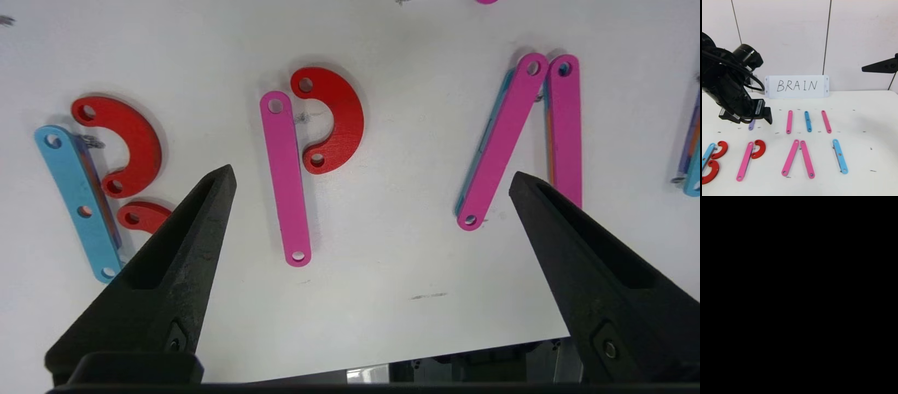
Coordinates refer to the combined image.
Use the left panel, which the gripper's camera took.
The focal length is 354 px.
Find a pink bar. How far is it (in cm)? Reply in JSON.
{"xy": [285, 177], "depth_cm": 24.3}
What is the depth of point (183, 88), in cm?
22.6
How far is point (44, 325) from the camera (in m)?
0.28
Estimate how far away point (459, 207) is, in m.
0.27
